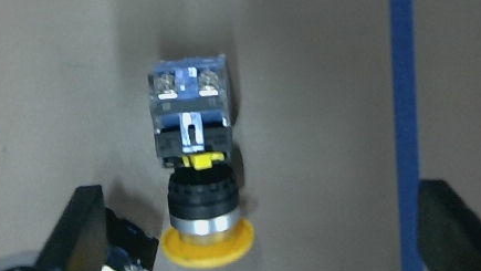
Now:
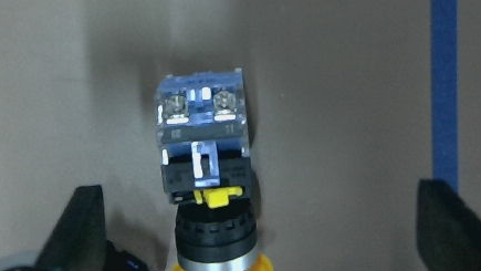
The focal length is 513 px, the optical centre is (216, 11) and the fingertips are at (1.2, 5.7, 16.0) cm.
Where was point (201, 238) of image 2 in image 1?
[189, 198]
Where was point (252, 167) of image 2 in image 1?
[234, 140]
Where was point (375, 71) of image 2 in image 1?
[343, 56]
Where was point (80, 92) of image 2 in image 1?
[85, 76]
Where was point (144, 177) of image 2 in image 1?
[141, 152]
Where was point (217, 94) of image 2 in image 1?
[201, 73]
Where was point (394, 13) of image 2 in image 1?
[358, 5]
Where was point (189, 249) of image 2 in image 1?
[179, 209]
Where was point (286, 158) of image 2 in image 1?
[266, 133]
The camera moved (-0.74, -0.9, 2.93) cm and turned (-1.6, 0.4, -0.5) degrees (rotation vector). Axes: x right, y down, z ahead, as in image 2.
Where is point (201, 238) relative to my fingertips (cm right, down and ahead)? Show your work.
Same point in image 1: (189, 198)
Lens distortion: small
Without the rotation = (189, 198) rotated by (1.6, -0.4, 0.5) degrees = (184, 182)
Parallax in y = 182 − 238 = -56 px
Pixels from centre = 182 − 11 = 171 px
Depth = (focal length × move down − pixels from centre × move ahead) / parallax = (513 × (-0.9) − 171 × 2.93) / (-56) = (-461.7 − 501.03) / (-56) = -962.73 / (-56) = 17.2 cm
Right of the camera = (x − centre x) × depth / focal length = (201 − 216) × 17.2 / 513 = -0.5 cm
Down from the camera = (y − centre y) × depth / focal length = (238 − 11) × 17.2 / 513 = 7.6 cm
From the fingertips = (right, down, depth) − fingertips = (-0.5, 7.6, 17.2) − (1.2, 5.7, 16.0) = (-1.7, 1.9, 1.2) cm
If I closed now, would that point be between the fingertips? no
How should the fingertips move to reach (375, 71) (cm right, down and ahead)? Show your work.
Same point in image 1: (343, 56)
Lens distortion: small
Without the rotation = (343, 56) rotated by (1.6, -0.4, 0.5) degrees = (339, 43)
Parallax in x = 339 − 375 = -36 px
Pixels from centre = 339 − 216 = 123 px
Depth = (focal length × move right − pixels from centre × move ahead) / parallax = (513 × (-0.74) − 123 × 2.93) / (-36) = (-379.62 − 360.39) / (-36) = -740.01 / (-36) = 20.6 cm
Right of the camera = (x − centre x) × depth / focal length = (375 − 216) × 20.6 / 513 = 6.4 cm
Down from the camera = (y − centre y) × depth / focal length = (71 − 11) × 20.6 / 513 = 2.4 cm
From the fingertips = (right, down, depth) − fingertips = (6.4, 2.4, 20.6) − (1.2, 5.7, 16.0) = (5.2, -3.3, 4.6) cm
If I closed now, would that point be between the fingertips? no
